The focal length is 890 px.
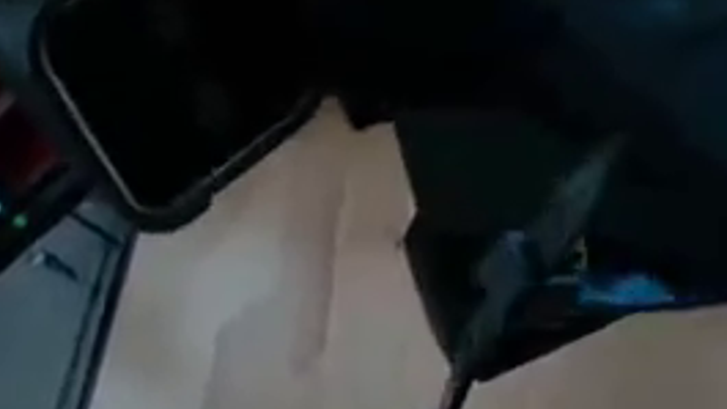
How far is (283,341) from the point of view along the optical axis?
0.399m

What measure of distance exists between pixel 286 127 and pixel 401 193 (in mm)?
226

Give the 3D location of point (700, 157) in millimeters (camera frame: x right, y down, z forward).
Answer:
(36, -5, 98)

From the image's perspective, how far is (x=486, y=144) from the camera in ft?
0.458

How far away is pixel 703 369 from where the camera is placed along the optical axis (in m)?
0.237

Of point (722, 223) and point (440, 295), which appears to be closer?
point (722, 223)

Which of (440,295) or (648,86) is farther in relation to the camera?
(440,295)

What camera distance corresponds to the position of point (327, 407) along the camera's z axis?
13.74 inches

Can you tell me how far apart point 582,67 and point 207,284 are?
40.2cm

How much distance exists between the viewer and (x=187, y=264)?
1.720ft

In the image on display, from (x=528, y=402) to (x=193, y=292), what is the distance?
0.267 metres

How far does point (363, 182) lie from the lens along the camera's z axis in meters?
0.424

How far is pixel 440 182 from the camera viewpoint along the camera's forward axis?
15.5 centimetres

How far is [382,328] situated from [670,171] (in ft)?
0.842

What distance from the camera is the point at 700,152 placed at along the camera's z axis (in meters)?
0.098

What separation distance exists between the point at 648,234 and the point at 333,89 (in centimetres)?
7.3

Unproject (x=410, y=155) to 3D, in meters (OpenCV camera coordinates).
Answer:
(0.008, -0.008, 0.158)

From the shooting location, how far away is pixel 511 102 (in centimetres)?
12.6

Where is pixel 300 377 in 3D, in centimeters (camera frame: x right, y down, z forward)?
(-2.7, 7.3, 37.3)

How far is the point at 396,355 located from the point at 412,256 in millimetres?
149
